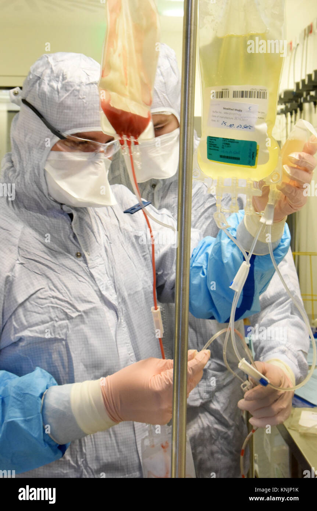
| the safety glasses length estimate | 168 millimetres |
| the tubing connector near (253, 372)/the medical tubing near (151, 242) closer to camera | the tubing connector |
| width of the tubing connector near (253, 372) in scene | 12 millimetres |
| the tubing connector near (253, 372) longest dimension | 50 millimetres |
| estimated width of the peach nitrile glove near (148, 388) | 95 millimetres |
